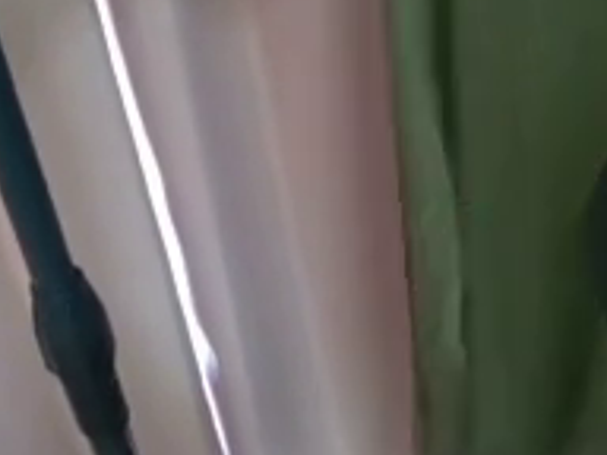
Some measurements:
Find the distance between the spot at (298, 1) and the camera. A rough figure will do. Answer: 0.73 m
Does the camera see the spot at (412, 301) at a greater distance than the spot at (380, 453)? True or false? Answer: false
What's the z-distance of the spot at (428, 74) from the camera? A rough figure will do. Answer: 0.74 m
